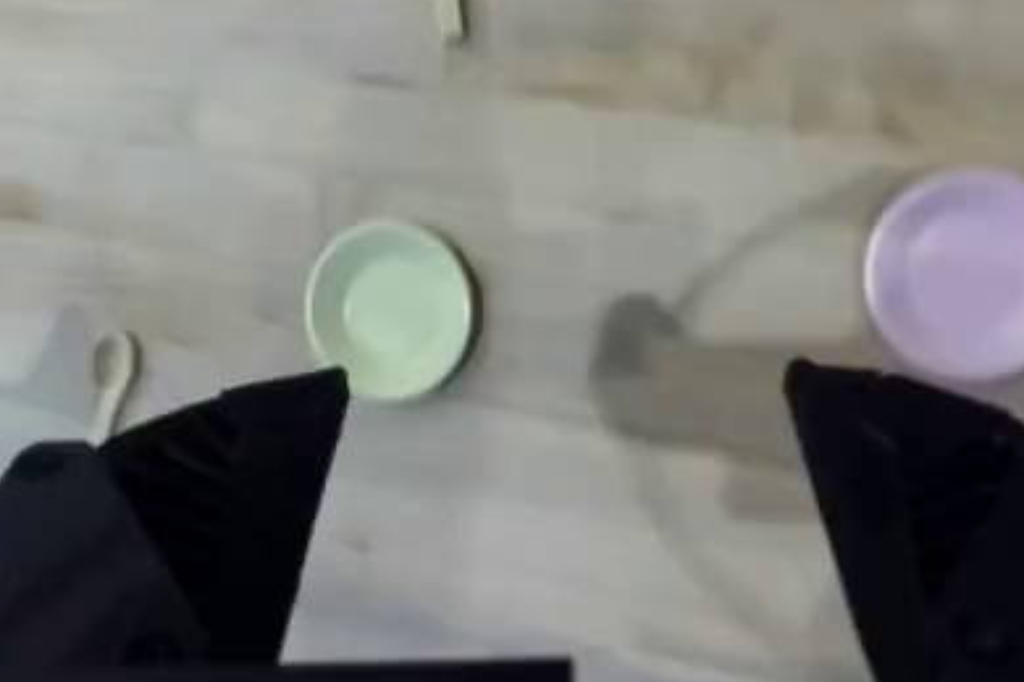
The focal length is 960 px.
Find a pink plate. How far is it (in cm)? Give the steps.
Position in the image: (975, 271)
Opposite edges: (974, 169), (974, 381)
Apparent span = 381 - 169 = 212 px
Actual span ≈ 8.3 cm
Depth = focal length * actual span / apparent span = 960 * 8.3 / 212 = 37.6 cm
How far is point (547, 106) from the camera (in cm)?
41.9
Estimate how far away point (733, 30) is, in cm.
40.0
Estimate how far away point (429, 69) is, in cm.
43.0
